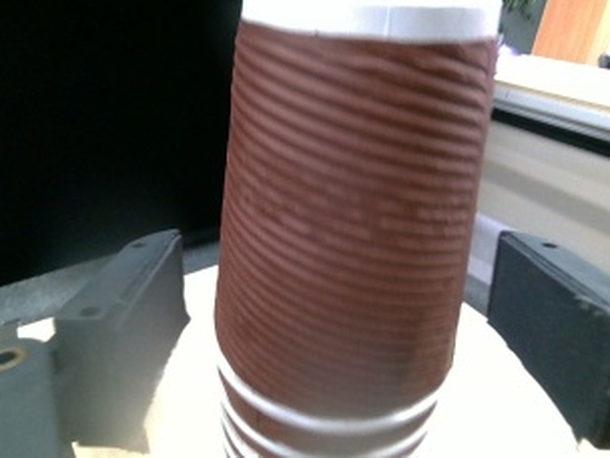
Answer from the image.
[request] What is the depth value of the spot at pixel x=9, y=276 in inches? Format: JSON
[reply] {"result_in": 45.3}
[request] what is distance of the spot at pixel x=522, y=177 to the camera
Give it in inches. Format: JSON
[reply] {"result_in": 60.0}
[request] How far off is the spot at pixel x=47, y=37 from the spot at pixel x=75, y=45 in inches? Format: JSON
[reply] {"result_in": 2.3}
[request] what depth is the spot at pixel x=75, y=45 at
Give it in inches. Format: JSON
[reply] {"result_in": 40.2}
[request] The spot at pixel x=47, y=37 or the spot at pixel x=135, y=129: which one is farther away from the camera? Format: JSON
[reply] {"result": "spot at pixel x=135, y=129"}
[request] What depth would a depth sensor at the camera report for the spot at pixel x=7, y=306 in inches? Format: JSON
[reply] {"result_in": 56.2}
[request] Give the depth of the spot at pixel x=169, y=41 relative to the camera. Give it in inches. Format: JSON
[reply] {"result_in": 44.1}
